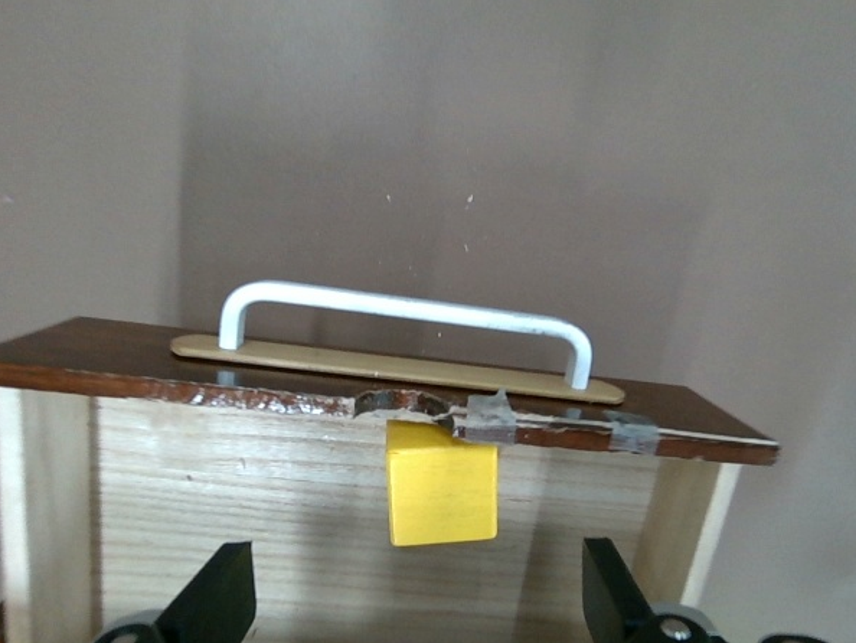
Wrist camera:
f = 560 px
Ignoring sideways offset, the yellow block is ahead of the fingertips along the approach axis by 0.073m.
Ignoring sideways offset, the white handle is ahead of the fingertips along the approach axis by 0.079m.
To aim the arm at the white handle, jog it 0.062m to the left and 0.074m up.
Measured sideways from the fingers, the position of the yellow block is 0.005m to the right.
